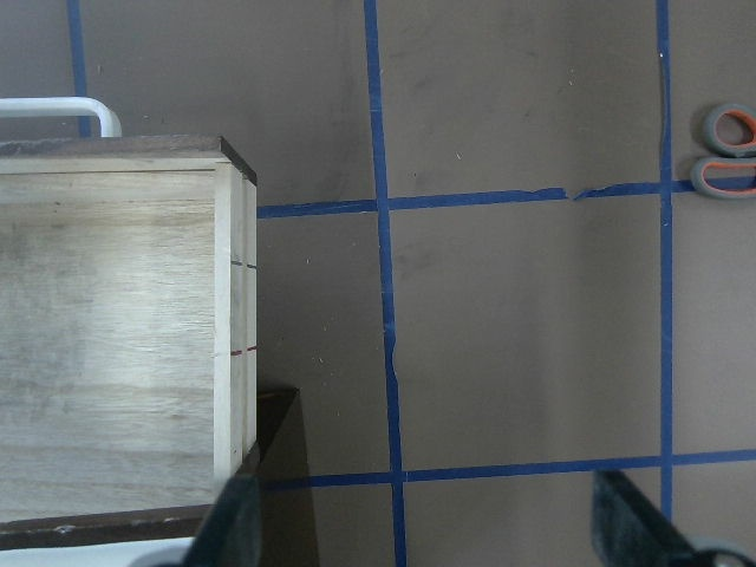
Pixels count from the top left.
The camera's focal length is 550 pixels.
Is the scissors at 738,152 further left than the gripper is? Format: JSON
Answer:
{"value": false}
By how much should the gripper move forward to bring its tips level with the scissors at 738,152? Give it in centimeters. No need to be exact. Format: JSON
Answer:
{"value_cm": 30}
